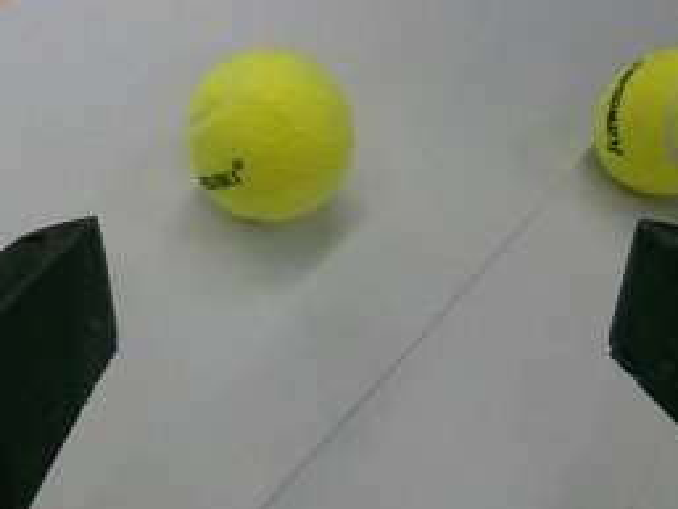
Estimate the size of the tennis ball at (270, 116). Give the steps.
Actual size ≈ 6.2 cm
Endpoints: (270, 48), (270, 220)
Apparent size = 220 - 48 = 172 px
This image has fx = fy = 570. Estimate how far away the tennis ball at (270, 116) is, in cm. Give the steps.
Distance = focal length * actual size / apparent size = 570 * 6.2 / 172 = 20.5 cm
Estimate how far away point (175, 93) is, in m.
0.289
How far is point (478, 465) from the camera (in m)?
0.195
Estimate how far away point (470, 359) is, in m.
0.219
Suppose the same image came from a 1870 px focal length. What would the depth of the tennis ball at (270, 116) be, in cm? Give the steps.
Distance = focal length * actual size / apparent size = 1870 * 6.2 / 172 = 67.4 cm
